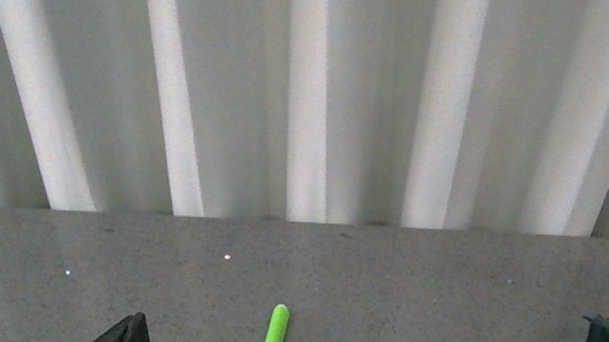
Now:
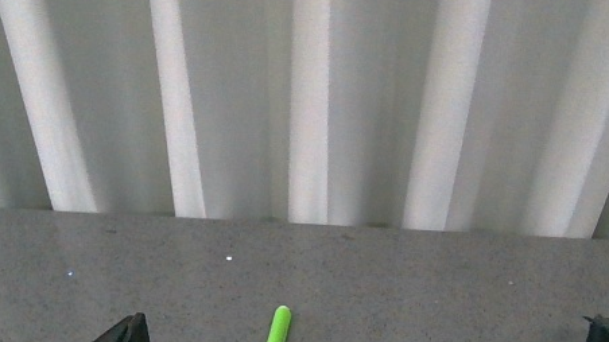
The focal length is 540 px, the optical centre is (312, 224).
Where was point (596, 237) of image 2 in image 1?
[595, 235]
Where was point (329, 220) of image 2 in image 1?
[327, 218]
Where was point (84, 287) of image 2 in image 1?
[82, 286]
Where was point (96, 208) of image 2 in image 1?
[94, 206]
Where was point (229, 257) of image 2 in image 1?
[227, 256]
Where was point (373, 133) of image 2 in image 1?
[372, 132]
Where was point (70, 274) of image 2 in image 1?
[68, 272]
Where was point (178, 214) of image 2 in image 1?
[176, 213]
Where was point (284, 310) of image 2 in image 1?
[283, 309]
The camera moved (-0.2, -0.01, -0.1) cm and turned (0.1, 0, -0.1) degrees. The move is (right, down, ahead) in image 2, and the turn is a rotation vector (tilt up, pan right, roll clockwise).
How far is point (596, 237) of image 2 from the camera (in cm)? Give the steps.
In image 1: (595, 235)
Lens distortion: small
Without the rotation = (595, 235) rotated by (-0.1, 0, 0.1) degrees = (595, 236)
Parallax in x = 595 - 596 = -1 px, too small to triangulate
Depth by eye ≈ 69.9 cm
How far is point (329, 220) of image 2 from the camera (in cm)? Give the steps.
In image 1: (327, 218)
Lens distortion: small
Without the rotation = (327, 218) rotated by (-0.1, 0, 0.1) degrees = (327, 219)
Parallax in x = 327 - 329 = -2 px, too small to triangulate
Depth by eye ≈ 67.3 cm
